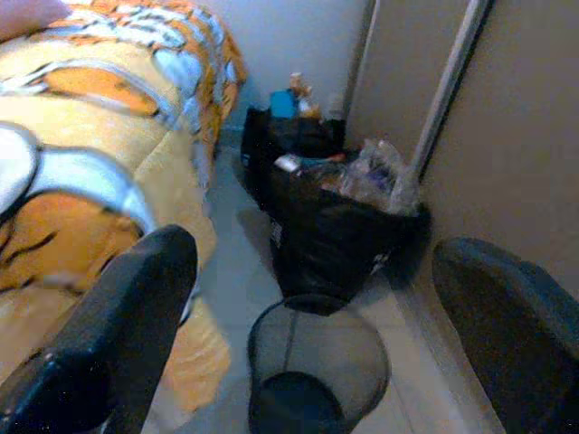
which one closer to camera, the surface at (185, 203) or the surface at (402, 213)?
the surface at (185, 203)

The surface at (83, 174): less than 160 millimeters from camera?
no

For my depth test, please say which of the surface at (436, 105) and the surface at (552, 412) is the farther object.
the surface at (436, 105)

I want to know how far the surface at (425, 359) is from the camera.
948 millimeters

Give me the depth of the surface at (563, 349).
60 millimeters

